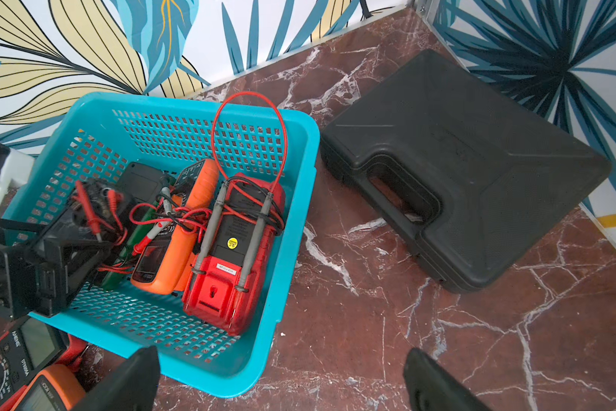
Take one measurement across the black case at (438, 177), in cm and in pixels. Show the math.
Physical size ~ 18.7 cm
Edge pixels: (390, 225), (516, 103)
Apparent size = sqrt((516 - 390)**2 + (225 - 103)**2) = 175 px
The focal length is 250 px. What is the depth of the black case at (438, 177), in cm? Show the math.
Distance from the camera = focal length * physical size / apparent size = 250 * 18.7 / 175 = 26.7 cm
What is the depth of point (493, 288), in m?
0.283
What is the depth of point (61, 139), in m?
0.344
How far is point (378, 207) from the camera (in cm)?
30.2
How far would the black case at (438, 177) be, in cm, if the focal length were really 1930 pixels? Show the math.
Distance from the camera = focal length * physical size / apparent size = 1930 * 18.7 / 175 = 206.2 cm
